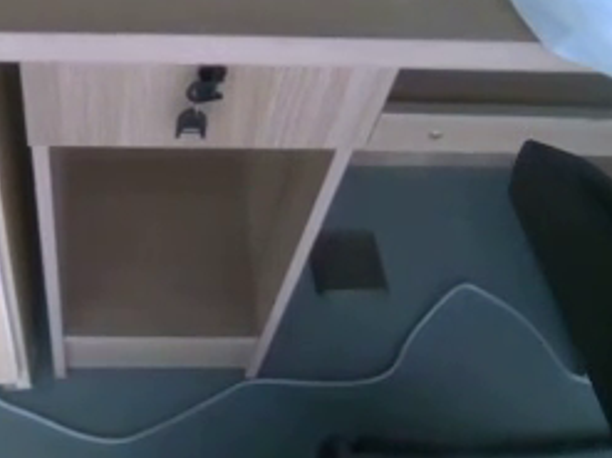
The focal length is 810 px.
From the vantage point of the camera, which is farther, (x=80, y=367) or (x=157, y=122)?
(x=80, y=367)

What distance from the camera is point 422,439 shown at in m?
1.298

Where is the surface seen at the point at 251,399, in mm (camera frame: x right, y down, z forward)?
(-89, 268, 1283)

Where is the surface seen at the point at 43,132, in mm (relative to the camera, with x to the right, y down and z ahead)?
(-225, -83, 663)

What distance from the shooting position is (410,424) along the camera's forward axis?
130.8 centimetres

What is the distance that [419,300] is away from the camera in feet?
4.647

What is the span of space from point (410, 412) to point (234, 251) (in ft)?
1.214

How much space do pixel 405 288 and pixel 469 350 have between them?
0.139m

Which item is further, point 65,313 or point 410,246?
point 410,246

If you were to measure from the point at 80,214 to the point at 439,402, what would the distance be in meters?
0.630

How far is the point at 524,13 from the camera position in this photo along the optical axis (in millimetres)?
657

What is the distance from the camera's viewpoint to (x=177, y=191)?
4.183 ft

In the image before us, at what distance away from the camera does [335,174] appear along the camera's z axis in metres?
0.844

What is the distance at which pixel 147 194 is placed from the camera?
4.131ft

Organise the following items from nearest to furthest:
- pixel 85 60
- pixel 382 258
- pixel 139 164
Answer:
1. pixel 85 60
2. pixel 139 164
3. pixel 382 258

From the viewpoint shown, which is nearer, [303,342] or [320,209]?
[320,209]

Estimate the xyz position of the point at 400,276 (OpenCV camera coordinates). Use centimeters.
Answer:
(14.9, 7.9, 143.3)

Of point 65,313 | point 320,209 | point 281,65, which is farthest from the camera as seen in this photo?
point 65,313

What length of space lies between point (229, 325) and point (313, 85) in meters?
0.575

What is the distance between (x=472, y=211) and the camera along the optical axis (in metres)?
1.524

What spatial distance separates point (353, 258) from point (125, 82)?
0.834 m

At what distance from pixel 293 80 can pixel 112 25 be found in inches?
6.41

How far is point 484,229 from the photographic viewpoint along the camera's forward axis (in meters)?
1.512
